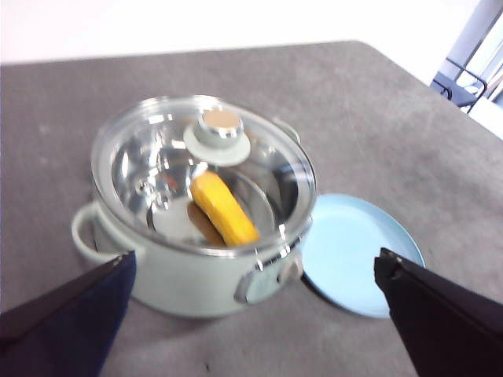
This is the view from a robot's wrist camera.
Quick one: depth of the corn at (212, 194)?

The camera is 44.0 cm from the corn at (212, 194).

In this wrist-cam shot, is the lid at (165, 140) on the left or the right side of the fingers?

Going by the photo, left.

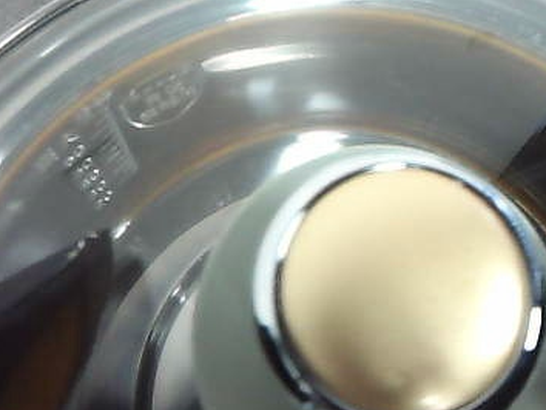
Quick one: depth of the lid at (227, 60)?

The camera is 21.3 cm from the lid at (227, 60).

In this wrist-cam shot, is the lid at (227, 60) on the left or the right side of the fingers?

Going by the photo, left.

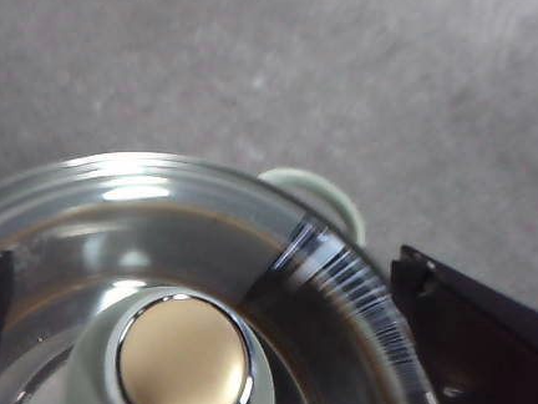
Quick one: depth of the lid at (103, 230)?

The camera is 28.4 cm from the lid at (103, 230).

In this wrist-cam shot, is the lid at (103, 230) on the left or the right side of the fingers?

Going by the photo, left.

